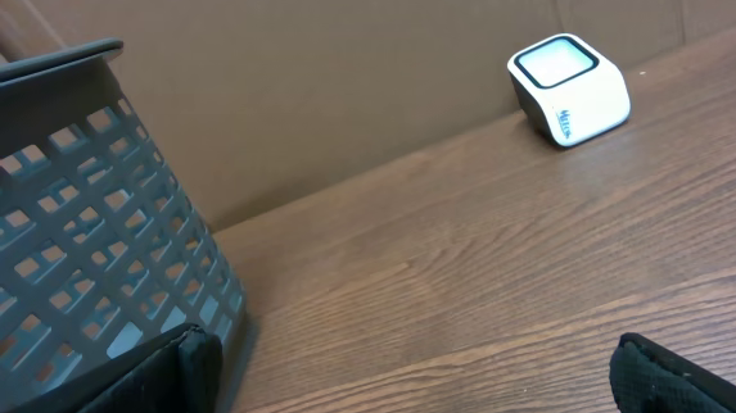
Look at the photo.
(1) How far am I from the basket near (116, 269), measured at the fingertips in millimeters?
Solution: 253 mm
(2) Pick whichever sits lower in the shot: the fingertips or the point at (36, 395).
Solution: the point at (36, 395)
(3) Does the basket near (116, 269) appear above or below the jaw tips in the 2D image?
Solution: above
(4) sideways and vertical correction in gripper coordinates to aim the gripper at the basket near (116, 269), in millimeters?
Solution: 189 mm to the left / 82 mm down
